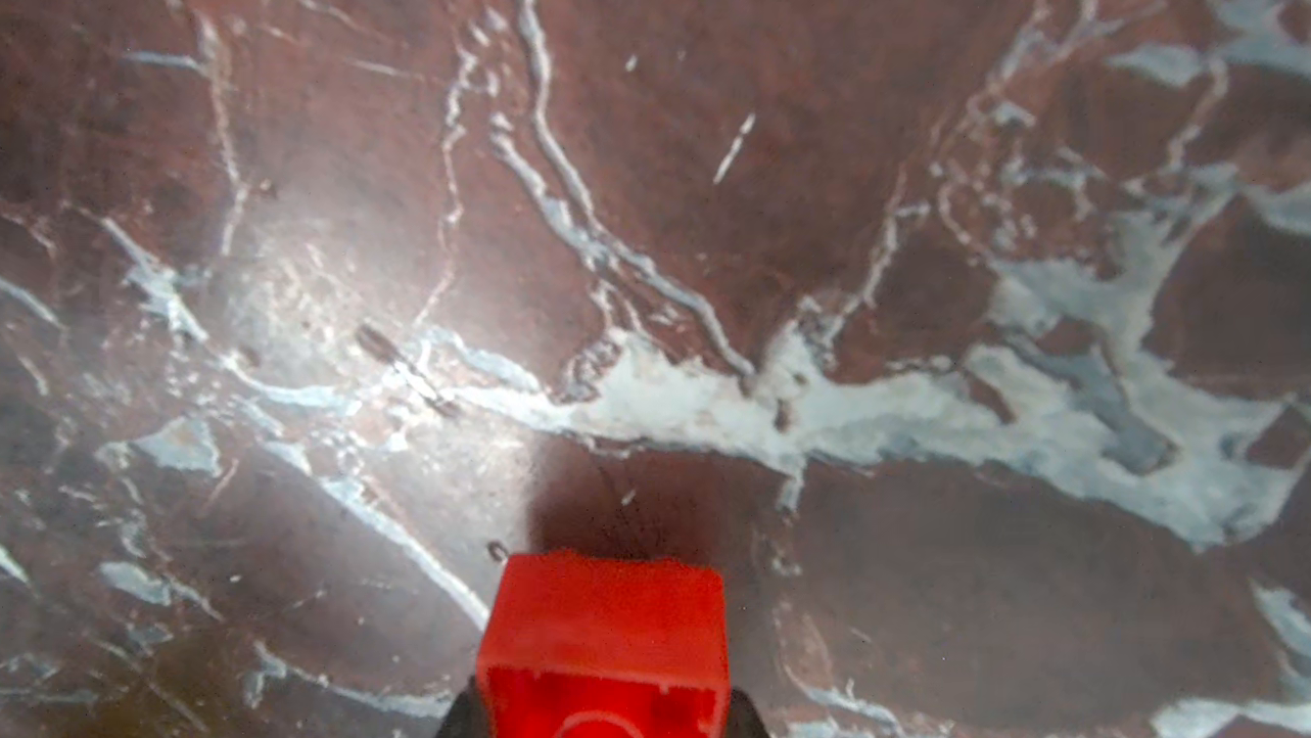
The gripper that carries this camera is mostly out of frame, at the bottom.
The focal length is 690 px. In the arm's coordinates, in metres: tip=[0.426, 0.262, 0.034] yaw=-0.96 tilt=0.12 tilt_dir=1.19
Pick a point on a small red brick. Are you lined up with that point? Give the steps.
Small red brick: pixel (605, 726)
Where the gripper would land: (603, 722)
Error right in the picture ≈ 0.000 m
Error up in the picture ≈ 0.001 m
Picture right, in the arm's axes = (cos(yaw), sin(yaw)) = (cos(-0.96), sin(-0.96)) = (0.574, -0.819)
Picture up, in the arm's axes = (-sin(yaw), cos(yaw)) = (0.819, 0.574)
Move = error right × picture right + error up × picture up = 0.000 × (0.574, -0.819) + 0.001 × (0.819, 0.574) = (0.001, 0.001) m
New position = tip + move = (0.426, 0.262) + (0.001, 0.001) = (0.427, 0.263) m
Length of the move = √(0.001² + 0.001²) = 0.001 m
Lined up (within 0.02 m)? 0.001 < 0.02, so yes
